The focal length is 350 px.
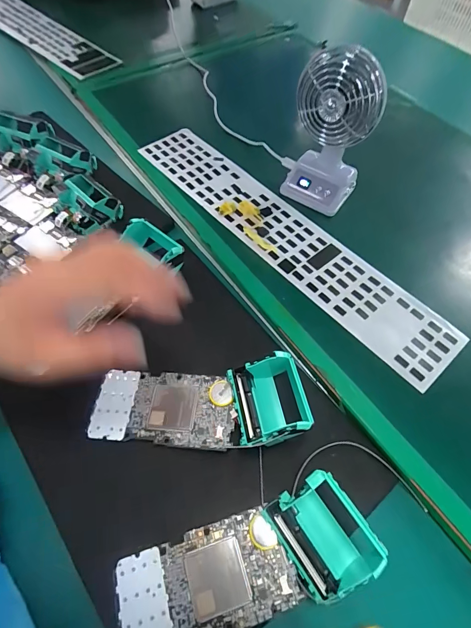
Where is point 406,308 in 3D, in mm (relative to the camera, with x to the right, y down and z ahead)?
(186, -6, 382)

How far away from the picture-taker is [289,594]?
0.251m

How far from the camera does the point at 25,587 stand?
0.863 ft

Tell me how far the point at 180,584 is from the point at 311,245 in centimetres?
35.3

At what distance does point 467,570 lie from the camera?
0.279 metres

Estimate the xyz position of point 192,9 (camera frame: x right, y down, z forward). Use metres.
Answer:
(-0.086, -0.606, 0.700)

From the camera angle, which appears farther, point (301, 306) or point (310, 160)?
point (310, 160)

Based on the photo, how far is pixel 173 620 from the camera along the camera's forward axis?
0.811 ft

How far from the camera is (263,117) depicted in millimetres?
983

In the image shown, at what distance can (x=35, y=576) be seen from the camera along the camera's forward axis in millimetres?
267

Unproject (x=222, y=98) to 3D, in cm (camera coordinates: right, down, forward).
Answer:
(-3.0, -50.5, 82.1)

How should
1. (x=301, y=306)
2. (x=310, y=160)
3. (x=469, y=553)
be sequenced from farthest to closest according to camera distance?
(x=310, y=160), (x=301, y=306), (x=469, y=553)

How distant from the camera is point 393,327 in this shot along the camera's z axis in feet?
1.218

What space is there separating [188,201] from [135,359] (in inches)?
11.58

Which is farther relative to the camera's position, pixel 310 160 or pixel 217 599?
pixel 310 160

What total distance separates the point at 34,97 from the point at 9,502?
2.345 ft

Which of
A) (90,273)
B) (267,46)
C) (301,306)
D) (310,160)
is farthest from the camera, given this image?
(267,46)

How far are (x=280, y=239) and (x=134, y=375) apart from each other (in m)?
0.233

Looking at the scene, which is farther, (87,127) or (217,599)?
(87,127)

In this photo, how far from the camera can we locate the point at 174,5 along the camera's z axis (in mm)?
703

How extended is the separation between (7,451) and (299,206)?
1.375 ft

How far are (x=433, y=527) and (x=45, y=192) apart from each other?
559 mm

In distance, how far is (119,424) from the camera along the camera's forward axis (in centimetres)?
31.5
